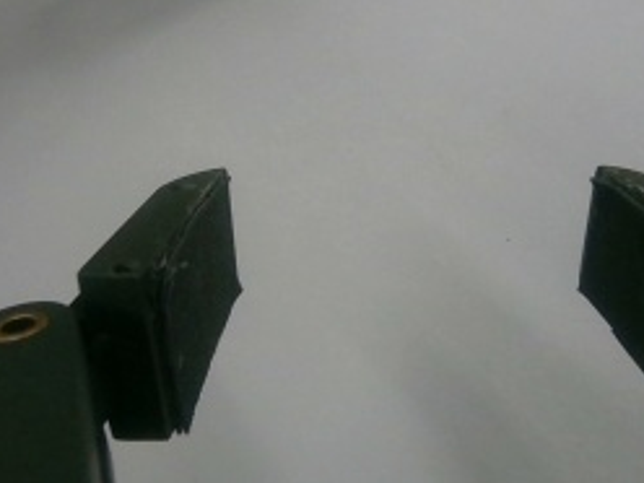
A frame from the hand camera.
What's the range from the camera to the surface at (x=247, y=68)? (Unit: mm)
275 mm.
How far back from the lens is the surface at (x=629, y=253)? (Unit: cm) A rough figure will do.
9 cm.
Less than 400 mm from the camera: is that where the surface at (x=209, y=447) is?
Yes.
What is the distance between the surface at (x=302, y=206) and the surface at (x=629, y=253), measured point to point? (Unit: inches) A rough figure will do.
6 in.
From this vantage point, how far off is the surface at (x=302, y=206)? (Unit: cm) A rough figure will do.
22 cm.
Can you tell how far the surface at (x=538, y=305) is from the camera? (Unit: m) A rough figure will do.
0.17 m.
